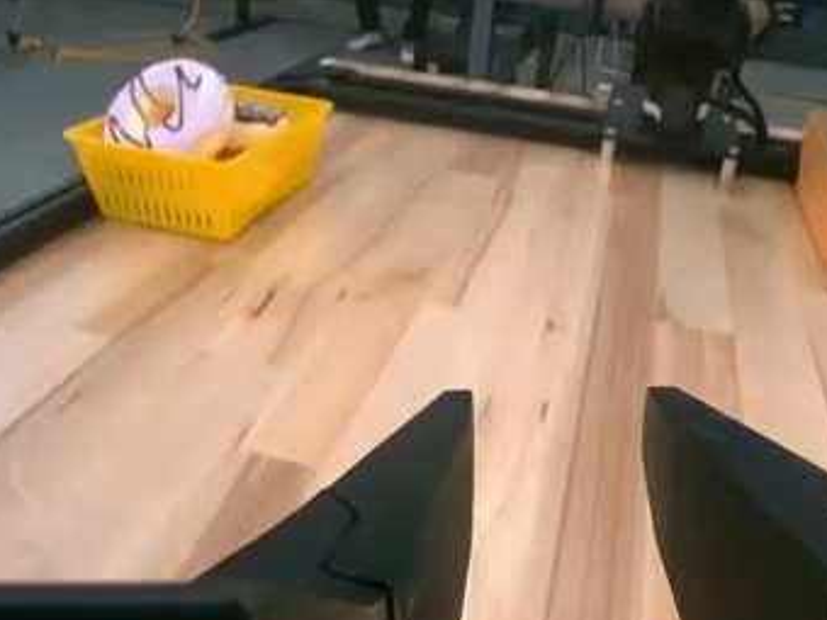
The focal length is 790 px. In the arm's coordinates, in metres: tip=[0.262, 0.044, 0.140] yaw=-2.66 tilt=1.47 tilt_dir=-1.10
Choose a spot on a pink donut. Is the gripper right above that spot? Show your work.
Pink donut: pixel (169, 108)
Going straight down, the gripper lands: below the picture
Offset right in the picture ≈ -0.207 m
Offset up in the picture ≈ 0.392 m
Picture right, in the arm's axes = (cos(yaw), sin(yaw)) = (cos(-2.66), sin(-2.66)) = (-0.886, -0.463)
Picture up, in the arm's axes = (-sin(yaw), cos(yaw)) = (0.463, -0.886)
Move = offset right · picture right + offset up · picture up = -0.207 · (-0.886, -0.463) + 0.392 · (0.463, -0.886) = (0.365, -0.251) m
Goal = tip + move = (0.262, 0.044) + (0.365, -0.251) = (0.627, -0.207) m
Length of the move = √(0.365² + (-0.251)²) = 0.443 m
Lined up (within 0.02 m)? 0.443 ≥ 0.02, so no
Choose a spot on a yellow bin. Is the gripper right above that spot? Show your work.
Yellow bin: pixel (190, 195)
Going straight down, the gripper lands: below the picture
Offset right in the picture ≈ -0.187 m
Offset up in the picture ≈ 0.363 m
Picture right, in the arm's axes = (cos(yaw), sin(yaw)) = (cos(-2.66), sin(-2.66)) = (-0.886, -0.463)
Picture up, in the arm's axes = (-sin(yaw), cos(yaw)) = (0.463, -0.886)
Move = offset right · picture right + offset up · picture up = -0.187 · (-0.886, -0.463) + 0.363 · (0.463, -0.886) = (0.334, -0.235) m
Goal = tip + move = (0.262, 0.044) + (0.334, -0.235) = (0.596, -0.191) m
Length of the move = √(0.334² + (-0.235)²) = 0.408 m
Lined up (within 0.02 m)? 0.408 ≥ 0.02, so no
